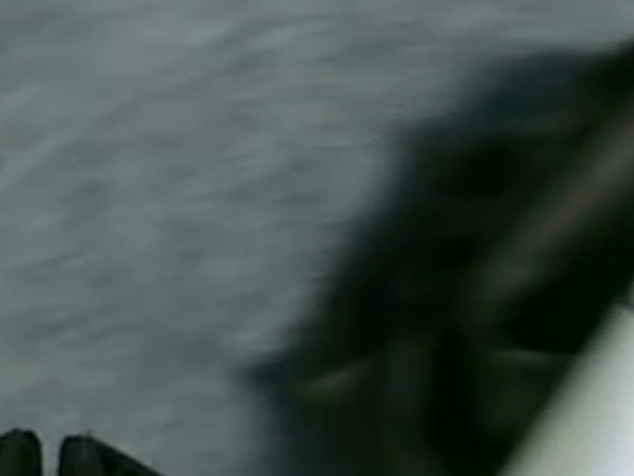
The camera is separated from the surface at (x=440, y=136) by 260 mm.
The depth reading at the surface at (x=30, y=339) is 235 mm.
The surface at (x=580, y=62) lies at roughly 269 mm from the camera.
